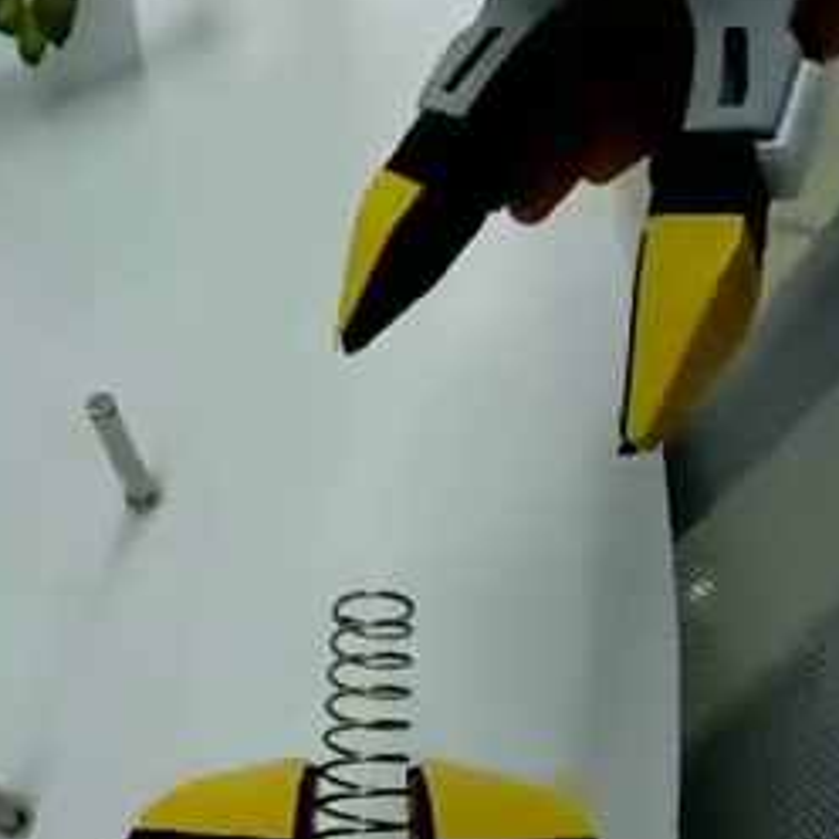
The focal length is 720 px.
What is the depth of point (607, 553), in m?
0.260
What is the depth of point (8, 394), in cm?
34.2
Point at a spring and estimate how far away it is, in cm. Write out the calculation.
Location: (373, 624)
Opposite edges: (326, 728), (408, 732)
Size in the image = sqrt((408 - 326)**2 + (732 - 728)**2) = 82 px
True size ~ 2.7 cm
Distance = focal length * true size / size in the image = 720 * 2.7 / 82 = 23.7 cm
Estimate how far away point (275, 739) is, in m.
0.221
